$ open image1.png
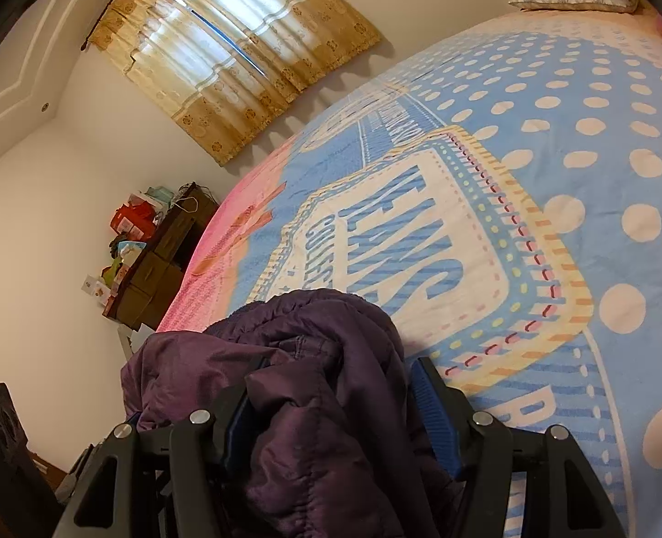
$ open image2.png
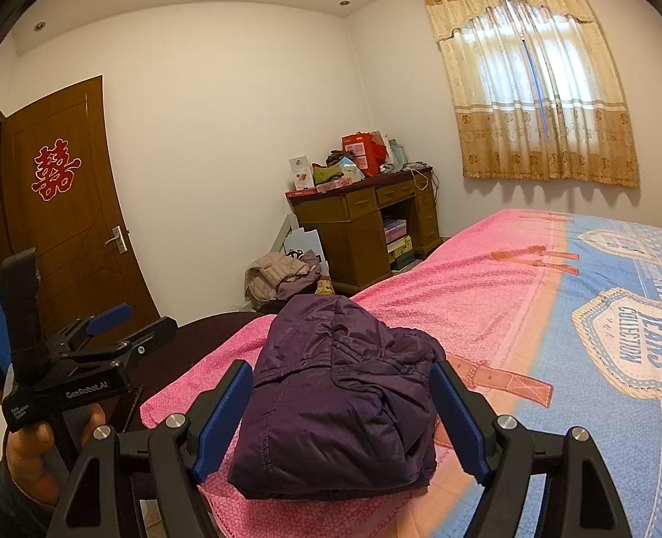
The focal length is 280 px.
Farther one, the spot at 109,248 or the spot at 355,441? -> spot at 109,248
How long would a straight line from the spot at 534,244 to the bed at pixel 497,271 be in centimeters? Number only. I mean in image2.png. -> 26.9
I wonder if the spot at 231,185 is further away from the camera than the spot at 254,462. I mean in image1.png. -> yes
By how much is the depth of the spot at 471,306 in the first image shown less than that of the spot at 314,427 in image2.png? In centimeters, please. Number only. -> 2.6
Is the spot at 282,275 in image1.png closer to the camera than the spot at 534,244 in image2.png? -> yes
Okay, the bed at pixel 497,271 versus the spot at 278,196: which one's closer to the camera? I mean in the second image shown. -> bed at pixel 497,271
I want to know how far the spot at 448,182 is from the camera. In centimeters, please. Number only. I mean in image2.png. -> 207.4
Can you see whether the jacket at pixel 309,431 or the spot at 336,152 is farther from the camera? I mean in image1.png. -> spot at 336,152
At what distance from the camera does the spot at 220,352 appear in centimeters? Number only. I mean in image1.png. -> 12.4
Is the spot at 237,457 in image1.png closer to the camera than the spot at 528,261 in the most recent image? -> yes
